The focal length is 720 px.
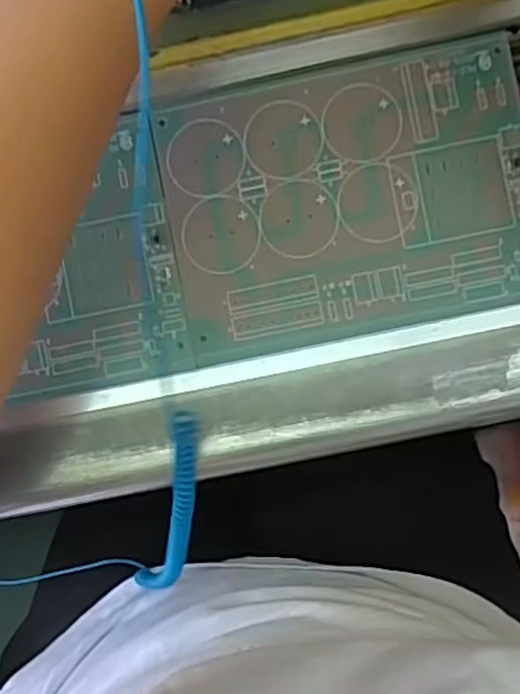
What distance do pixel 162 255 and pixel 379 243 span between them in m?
0.10

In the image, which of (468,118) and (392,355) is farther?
(468,118)

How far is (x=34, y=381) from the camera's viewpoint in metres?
0.34

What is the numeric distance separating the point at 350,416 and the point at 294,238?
8.8 centimetres

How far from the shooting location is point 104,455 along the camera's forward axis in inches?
12.60

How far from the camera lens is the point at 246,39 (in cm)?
35.5

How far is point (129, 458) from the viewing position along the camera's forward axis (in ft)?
1.05

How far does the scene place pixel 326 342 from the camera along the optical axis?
338mm

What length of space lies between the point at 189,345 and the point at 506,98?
18.5 cm

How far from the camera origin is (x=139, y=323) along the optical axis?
34.5 centimetres

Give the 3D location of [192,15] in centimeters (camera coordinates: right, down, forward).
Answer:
(-3.3, -14.9, 36.1)

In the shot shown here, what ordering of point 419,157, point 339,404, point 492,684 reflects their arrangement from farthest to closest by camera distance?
point 419,157 → point 339,404 → point 492,684

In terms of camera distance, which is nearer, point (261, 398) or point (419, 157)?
point (261, 398)

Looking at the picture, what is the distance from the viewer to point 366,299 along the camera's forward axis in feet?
1.13

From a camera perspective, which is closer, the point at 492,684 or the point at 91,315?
the point at 492,684

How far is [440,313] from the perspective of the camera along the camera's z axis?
1.118 ft

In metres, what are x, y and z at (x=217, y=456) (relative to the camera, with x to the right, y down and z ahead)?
(-0.019, 0.051, 0.322)

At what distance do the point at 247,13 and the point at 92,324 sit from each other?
158 mm

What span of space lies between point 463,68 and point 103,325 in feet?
0.67

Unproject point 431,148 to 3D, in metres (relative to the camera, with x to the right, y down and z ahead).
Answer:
(0.078, -0.089, 0.359)

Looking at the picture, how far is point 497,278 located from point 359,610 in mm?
189

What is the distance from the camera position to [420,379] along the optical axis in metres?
0.33

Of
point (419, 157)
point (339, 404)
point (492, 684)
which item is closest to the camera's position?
point (492, 684)
